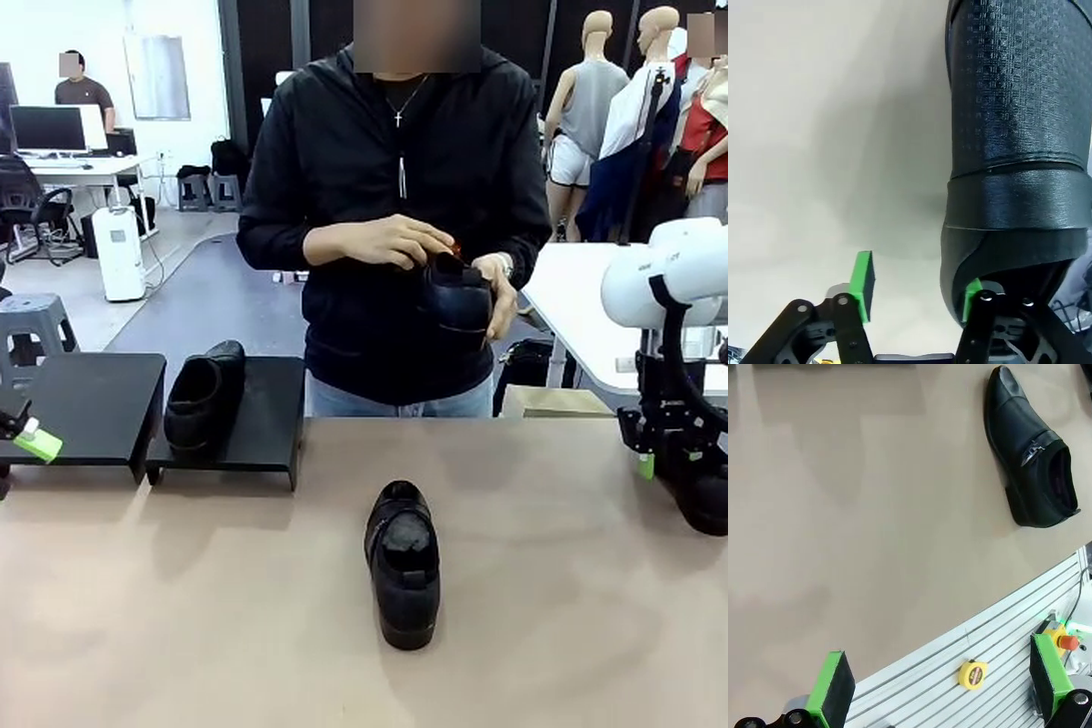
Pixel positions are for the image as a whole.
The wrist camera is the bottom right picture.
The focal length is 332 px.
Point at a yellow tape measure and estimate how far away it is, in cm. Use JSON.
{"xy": [973, 674], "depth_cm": 64.1}
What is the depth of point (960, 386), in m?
0.45
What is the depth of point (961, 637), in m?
0.65
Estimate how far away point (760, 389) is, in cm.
28.2
